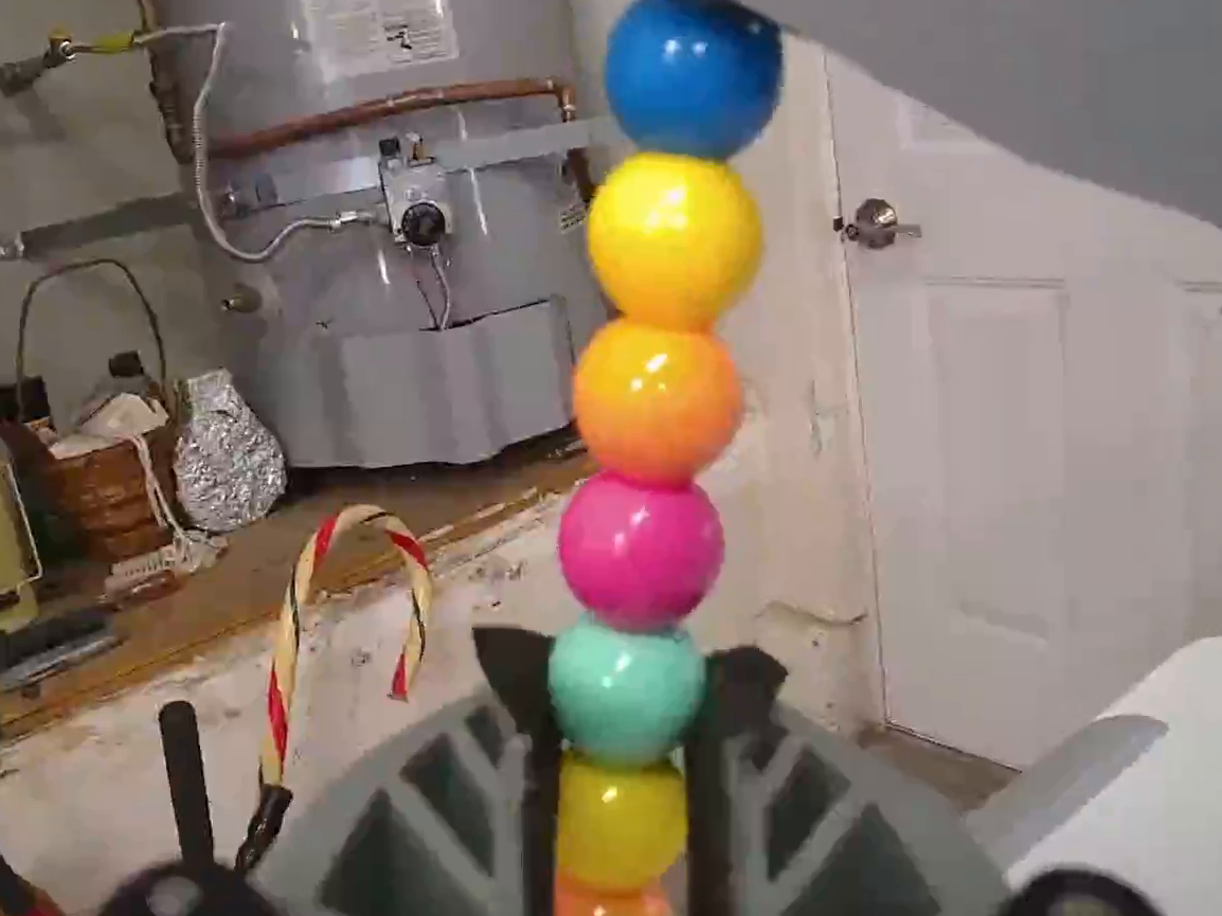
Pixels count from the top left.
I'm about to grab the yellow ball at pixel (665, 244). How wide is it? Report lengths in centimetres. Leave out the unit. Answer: 1.7
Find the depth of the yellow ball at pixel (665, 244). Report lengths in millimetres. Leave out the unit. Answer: 94
